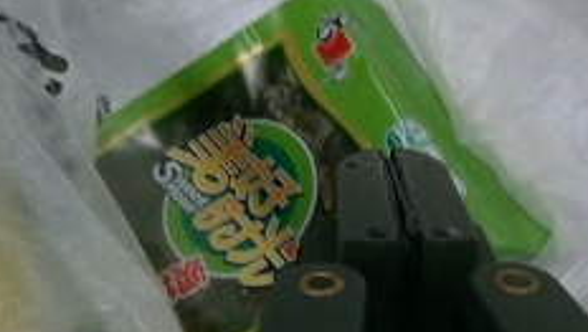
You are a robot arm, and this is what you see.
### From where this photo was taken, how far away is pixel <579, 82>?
16.1 cm

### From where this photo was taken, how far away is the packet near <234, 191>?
17.0 cm

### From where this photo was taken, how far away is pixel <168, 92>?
19.0 cm

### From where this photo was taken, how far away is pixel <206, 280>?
16.1 cm

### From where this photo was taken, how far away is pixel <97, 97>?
23.2 cm

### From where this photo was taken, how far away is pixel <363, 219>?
8.5 cm

